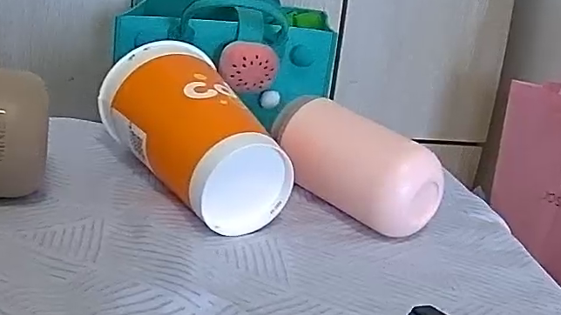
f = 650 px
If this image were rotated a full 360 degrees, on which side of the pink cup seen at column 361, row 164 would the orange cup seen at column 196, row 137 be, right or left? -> left
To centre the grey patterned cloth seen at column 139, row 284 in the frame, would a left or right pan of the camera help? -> left
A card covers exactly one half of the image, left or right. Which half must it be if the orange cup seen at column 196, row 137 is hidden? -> left
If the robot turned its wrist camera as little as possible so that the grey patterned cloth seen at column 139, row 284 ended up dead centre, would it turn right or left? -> left
